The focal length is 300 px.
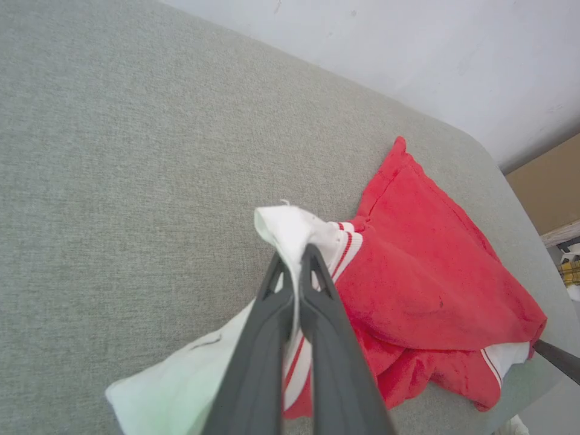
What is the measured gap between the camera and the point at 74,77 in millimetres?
212

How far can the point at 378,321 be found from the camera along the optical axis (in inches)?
8.07

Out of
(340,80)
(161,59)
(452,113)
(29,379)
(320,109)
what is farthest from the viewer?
(452,113)

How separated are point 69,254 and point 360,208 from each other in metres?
0.220

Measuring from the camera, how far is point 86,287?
0.526 ft

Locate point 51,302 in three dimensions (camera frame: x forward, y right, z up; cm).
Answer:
(15.2, -11.8, -4.2)

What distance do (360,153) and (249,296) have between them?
213 mm

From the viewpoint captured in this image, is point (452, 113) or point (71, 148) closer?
point (71, 148)

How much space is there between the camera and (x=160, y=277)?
0.179 metres

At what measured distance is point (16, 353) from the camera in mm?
139

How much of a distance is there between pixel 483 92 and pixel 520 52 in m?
0.115

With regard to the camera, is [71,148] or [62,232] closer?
[62,232]

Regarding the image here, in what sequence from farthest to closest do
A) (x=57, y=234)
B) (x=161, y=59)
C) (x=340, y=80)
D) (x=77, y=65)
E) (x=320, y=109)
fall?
(x=340, y=80), (x=320, y=109), (x=161, y=59), (x=77, y=65), (x=57, y=234)

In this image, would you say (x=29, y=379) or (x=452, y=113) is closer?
(x=29, y=379)

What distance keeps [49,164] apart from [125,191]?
4.3cm

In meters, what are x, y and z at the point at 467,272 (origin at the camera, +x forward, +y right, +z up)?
(0.308, 0.189, -0.059)

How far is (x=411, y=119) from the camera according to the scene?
479 mm

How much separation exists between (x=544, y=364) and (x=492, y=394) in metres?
0.182

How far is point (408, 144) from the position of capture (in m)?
0.416

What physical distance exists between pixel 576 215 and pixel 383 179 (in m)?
0.886

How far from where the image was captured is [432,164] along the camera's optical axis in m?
0.423

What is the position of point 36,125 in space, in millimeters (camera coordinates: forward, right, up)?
(183, -153, 56)

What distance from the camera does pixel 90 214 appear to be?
17.5 cm
